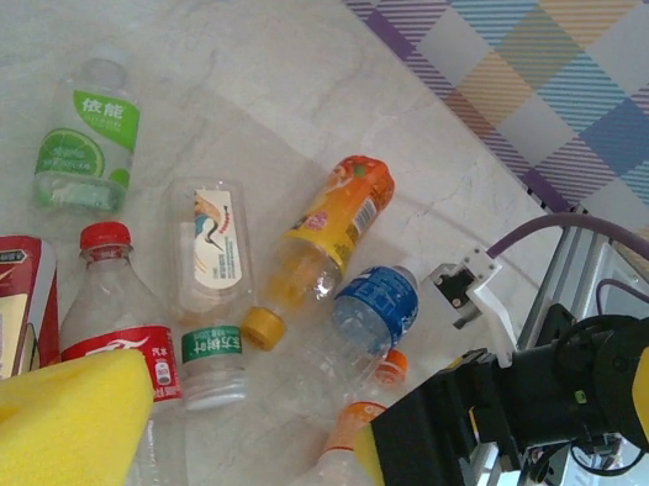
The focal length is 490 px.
Operator: The orange label @ [360, 186]: left or right of the hand?
Robot: Left.
Operator: Check whether the orange juice bottle @ [314, 252] lies right of the TCP.
Robot: No.
Operator: I need the distance from the fingertips to the red-labelled bottle @ [116, 313].
Robot: 26.9 cm.
Operator: Which way should I jog the tool to line it up with the cap @ [111, 232], left or right?
Robot: Left.
